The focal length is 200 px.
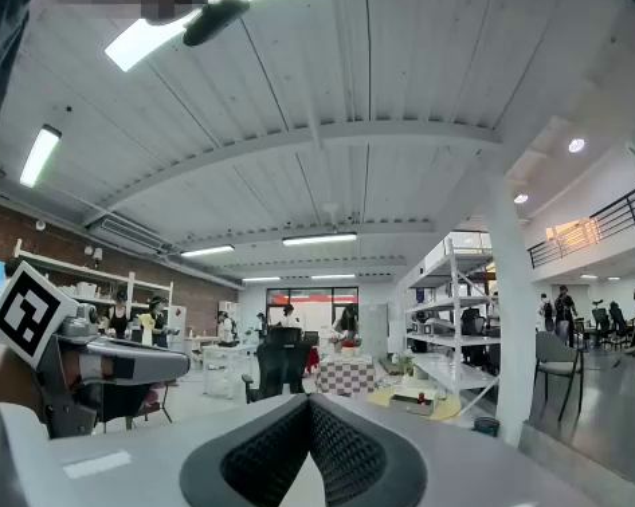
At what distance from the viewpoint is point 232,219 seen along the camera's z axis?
3.276 m

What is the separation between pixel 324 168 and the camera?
221.9 cm

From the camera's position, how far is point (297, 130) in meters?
1.756

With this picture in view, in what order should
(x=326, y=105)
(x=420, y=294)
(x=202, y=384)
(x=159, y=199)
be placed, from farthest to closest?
(x=420, y=294)
(x=202, y=384)
(x=159, y=199)
(x=326, y=105)

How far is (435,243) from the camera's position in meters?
3.433

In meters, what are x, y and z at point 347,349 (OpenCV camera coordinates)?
(0.404, 1.267, 2.477)

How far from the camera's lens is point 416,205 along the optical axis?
9.592 feet

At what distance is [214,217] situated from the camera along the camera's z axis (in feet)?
10.501

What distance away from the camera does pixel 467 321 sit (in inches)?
109.94

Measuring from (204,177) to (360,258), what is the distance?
376.9 centimetres

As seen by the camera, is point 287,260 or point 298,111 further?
point 287,260

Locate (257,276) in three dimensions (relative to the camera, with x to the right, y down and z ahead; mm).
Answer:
(-1524, 569, 4949)

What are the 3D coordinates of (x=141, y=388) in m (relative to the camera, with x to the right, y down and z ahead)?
(-0.186, 0.132, 0.139)

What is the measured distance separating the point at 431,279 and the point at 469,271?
1.879ft

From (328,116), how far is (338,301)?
4.040 meters

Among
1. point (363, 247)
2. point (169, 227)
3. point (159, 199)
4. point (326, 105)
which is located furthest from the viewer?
point (363, 247)

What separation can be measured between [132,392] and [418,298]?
23.253ft

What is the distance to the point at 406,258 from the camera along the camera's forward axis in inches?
193.20

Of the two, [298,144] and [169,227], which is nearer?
[298,144]

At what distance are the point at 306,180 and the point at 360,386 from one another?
8.271 feet

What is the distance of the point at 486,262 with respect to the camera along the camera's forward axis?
6.375 ft

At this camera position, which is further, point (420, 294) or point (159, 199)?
point (420, 294)

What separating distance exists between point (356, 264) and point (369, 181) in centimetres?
269.6
